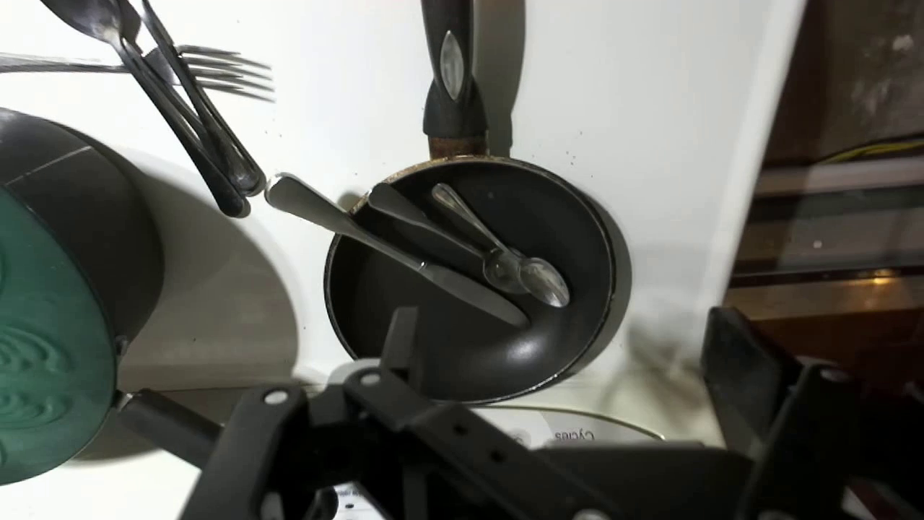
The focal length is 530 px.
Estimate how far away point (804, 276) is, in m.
1.415
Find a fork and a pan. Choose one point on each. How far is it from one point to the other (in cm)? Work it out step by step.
Fork: at (226, 73), depth ≈ 33.1 cm
Pan: at (81, 255), depth ≈ 26.8 cm
Gap across the image ≈ 12.3 cm
Depth gap = 33.1 - 26.8 = 6.3 cm
Straight-line distance = √(gap across the image² + depth gap²) = √(12.3² + 6.3²) = 13.8 cm
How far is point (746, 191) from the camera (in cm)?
39.0
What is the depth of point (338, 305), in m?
0.376
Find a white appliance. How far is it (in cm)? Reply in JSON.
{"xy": [652, 76], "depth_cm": 34.7}
